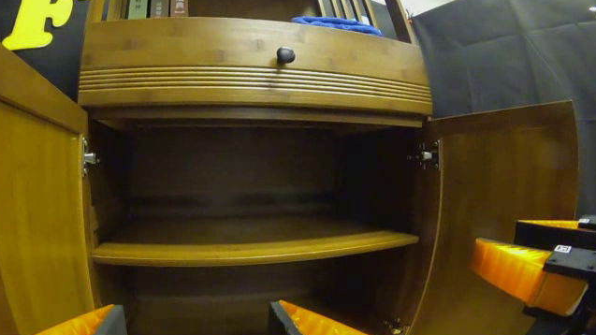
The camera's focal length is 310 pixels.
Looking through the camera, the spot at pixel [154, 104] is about 13 in away.
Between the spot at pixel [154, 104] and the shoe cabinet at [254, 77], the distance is 5 in.
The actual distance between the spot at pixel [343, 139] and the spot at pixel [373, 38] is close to 15 in.
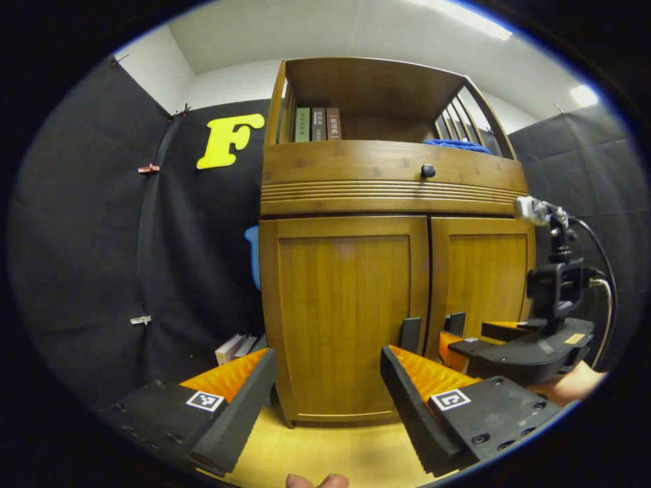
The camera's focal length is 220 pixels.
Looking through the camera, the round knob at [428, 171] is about 4 in away.
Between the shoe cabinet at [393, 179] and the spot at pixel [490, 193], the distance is 3 in.
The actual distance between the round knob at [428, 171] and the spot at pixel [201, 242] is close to 11 in.
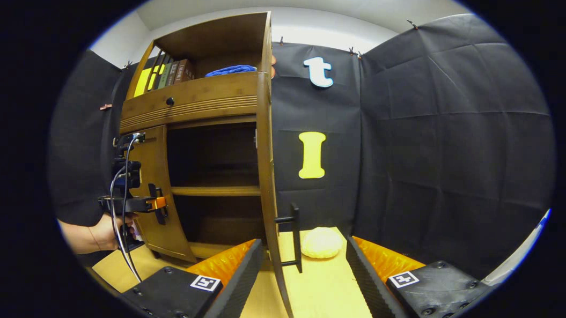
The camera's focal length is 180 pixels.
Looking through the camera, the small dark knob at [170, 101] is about 16 in away.
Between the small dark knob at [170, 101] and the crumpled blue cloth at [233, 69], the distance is 9 in.
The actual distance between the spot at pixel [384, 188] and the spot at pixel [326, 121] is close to 24 in.
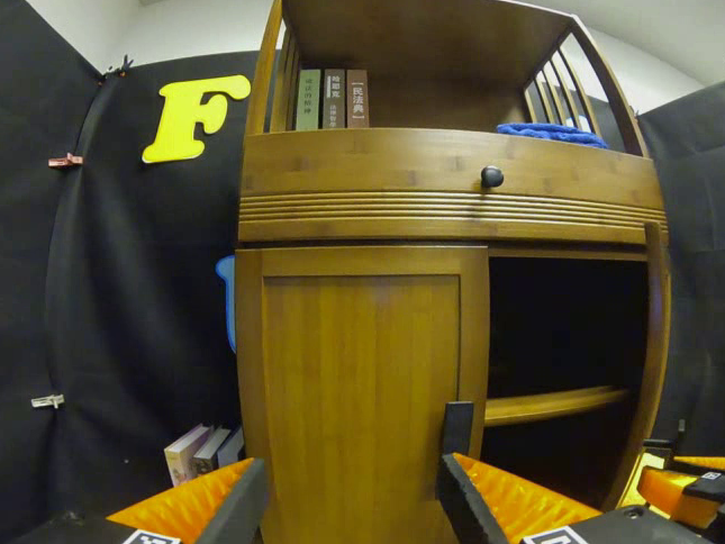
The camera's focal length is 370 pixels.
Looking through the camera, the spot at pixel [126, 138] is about 11 in away.
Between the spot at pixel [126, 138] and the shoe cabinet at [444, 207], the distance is 13 in.
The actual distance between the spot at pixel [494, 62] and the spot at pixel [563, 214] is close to 8 in.
